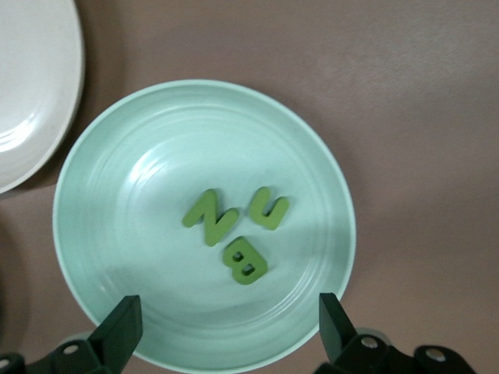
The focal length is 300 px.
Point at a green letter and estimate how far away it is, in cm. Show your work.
Location: (205, 209)
Endpoints: (195, 204), (227, 231)
Size in pixels = √((227 - 195)² + (231 - 204)²) = 42 px
Real size ≈ 2.9 cm
Depth = focal length × real size / size in pixels = 300 × 2.9 / 42 = 20.7 cm
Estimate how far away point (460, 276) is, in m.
0.214
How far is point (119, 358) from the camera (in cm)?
12.3
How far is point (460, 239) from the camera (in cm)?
21.0
